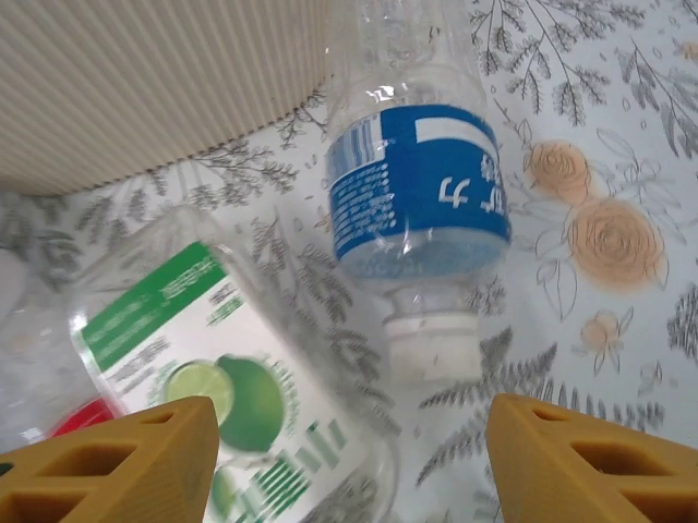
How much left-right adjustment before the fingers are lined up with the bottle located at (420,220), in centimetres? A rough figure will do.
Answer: Best guess: 2 cm right.
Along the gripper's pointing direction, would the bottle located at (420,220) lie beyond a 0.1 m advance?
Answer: no
